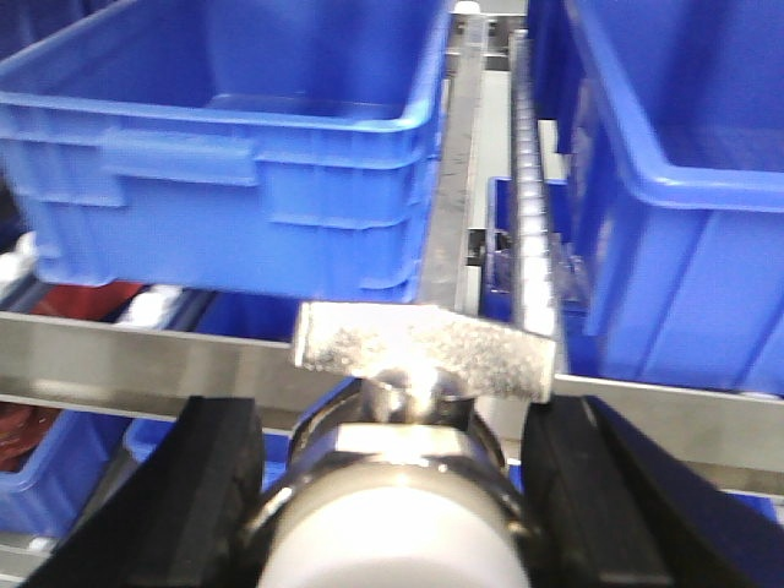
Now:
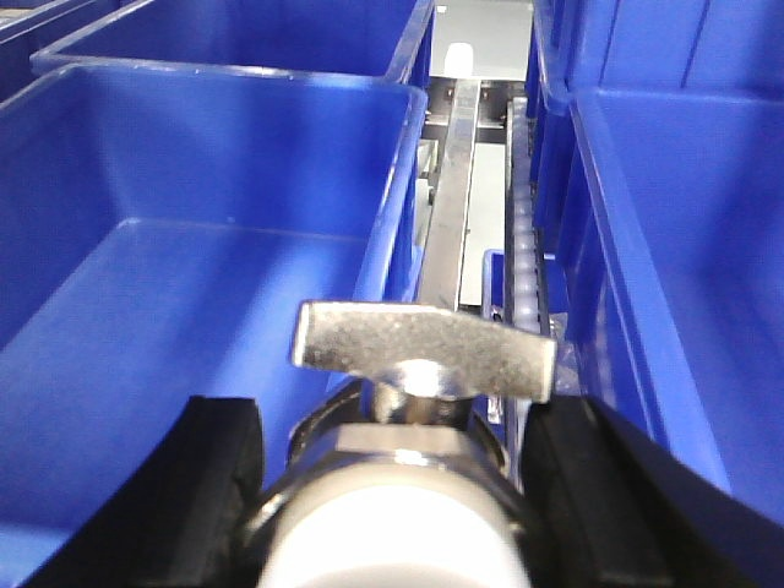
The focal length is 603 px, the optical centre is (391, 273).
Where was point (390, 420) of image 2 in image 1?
moved
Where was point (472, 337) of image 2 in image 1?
moved
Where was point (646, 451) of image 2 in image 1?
on the gripper
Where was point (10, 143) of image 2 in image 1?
[149, 10]
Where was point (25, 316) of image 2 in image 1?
hidden
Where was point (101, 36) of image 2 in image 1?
out of view
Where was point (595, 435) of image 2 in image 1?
on the gripper
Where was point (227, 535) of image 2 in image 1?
on the gripper
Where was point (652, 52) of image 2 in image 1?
out of view
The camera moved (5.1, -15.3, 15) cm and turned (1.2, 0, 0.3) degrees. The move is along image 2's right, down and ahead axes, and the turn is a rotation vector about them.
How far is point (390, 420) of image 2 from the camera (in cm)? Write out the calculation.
Match in image 1: it moved, so can't triangulate
Estimated depth: about 10.9 cm
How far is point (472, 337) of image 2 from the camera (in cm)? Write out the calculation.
Match in image 1: it moved, so can't triangulate
Estimated depth: about 10.5 cm
